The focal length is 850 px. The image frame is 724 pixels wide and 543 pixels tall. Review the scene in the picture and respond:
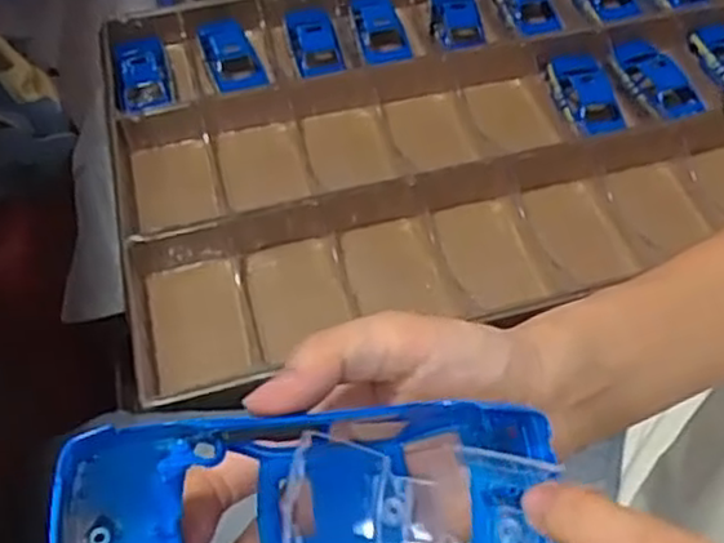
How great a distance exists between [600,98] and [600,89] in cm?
1.3

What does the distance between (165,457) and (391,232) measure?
0.52 meters

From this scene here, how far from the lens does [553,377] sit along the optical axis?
0.885 feet

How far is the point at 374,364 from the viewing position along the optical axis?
24.3 cm

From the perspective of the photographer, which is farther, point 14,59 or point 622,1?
point 622,1

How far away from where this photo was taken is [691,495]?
0.40 metres

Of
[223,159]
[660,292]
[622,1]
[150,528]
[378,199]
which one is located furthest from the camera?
[622,1]

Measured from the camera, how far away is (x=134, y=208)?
29.70 inches

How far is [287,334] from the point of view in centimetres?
68.7

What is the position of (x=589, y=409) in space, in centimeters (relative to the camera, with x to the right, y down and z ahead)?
(7.5, 4.5, 28.2)

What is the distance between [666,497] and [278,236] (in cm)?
40.5

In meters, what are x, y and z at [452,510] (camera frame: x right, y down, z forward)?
(0.028, 0.073, 0.266)

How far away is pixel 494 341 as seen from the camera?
258mm

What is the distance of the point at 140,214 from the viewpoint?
0.75 metres

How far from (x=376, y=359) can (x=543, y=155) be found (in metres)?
0.53

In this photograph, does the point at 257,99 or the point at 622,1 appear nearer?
the point at 257,99

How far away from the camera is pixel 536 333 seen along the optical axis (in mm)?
272

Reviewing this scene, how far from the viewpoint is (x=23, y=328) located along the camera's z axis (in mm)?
771

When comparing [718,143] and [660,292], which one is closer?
[660,292]

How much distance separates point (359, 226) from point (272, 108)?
0.15 m

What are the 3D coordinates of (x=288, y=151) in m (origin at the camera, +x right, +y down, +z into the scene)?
(-0.068, -0.112, 0.786)

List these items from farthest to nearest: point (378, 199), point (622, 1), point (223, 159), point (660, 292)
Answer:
1. point (622, 1)
2. point (223, 159)
3. point (378, 199)
4. point (660, 292)

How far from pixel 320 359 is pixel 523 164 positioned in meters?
0.54
